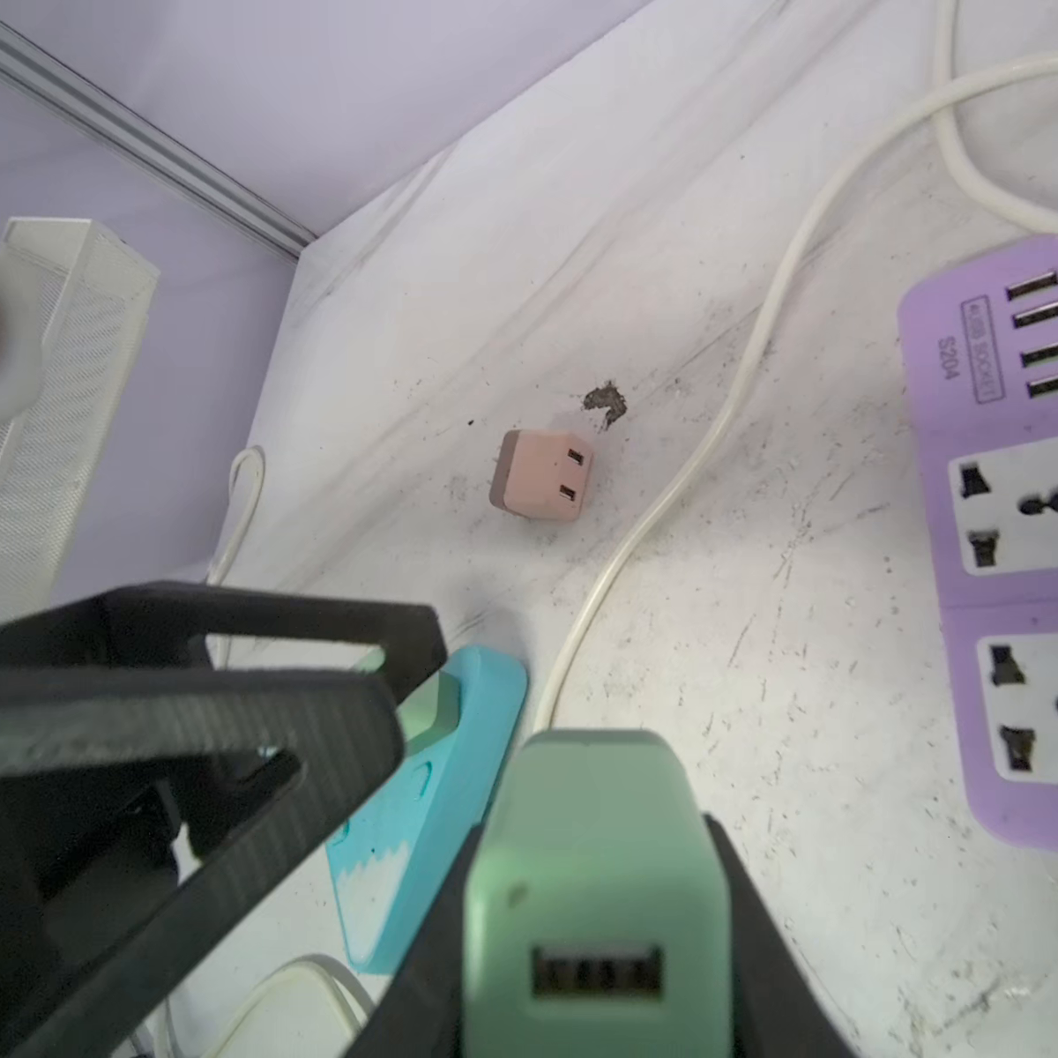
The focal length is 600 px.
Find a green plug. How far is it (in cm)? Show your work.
Position in the image: (579, 880)
Opposite edges: (465, 894), (730, 894)
Size in the image = 730 - 465 = 265 px
Physical size ~ 2.6 cm
Distance from the camera = focal length * physical size / size in the image = 600 * 2.6 / 265 = 5.9 cm
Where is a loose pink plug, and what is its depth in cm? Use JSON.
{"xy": [541, 481], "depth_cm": 29.9}
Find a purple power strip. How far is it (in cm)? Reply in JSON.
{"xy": [1055, 567], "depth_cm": 15.6}
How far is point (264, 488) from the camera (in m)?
0.599
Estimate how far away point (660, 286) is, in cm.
32.0
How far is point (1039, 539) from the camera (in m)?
0.160
